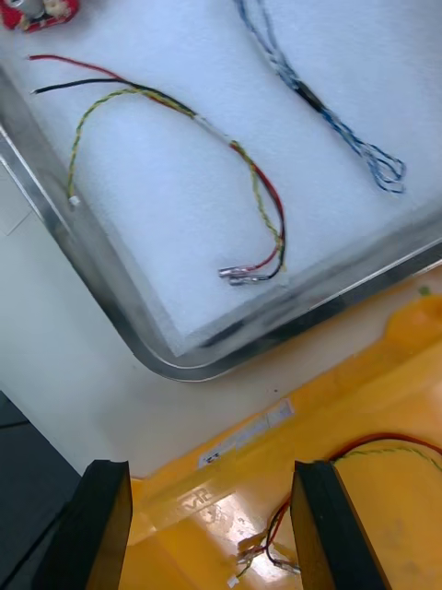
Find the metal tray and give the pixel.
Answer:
(97, 267)

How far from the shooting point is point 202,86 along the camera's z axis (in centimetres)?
19.6

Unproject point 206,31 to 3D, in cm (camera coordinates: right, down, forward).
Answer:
(-0.3, -13.9, 19.0)

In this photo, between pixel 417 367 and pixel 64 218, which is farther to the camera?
pixel 64 218

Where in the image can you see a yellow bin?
(388,539)

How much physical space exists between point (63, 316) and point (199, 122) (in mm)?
156

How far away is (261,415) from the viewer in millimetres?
239

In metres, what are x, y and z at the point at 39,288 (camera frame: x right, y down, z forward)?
(-0.120, -0.005, 0.249)

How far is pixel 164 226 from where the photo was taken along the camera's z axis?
21.9cm

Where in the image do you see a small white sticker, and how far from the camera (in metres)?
(246, 431), 0.227 metres

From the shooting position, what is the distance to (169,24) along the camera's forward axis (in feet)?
0.627

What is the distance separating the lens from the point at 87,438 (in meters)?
0.279

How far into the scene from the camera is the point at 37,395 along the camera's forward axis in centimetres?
27.6

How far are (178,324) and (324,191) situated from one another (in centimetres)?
11.8

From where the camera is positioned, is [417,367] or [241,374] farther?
[241,374]

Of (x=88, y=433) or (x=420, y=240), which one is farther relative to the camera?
(x=88, y=433)

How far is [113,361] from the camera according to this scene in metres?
0.257

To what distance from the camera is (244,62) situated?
191 mm

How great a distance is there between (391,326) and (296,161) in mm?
113

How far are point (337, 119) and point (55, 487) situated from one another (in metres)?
0.334
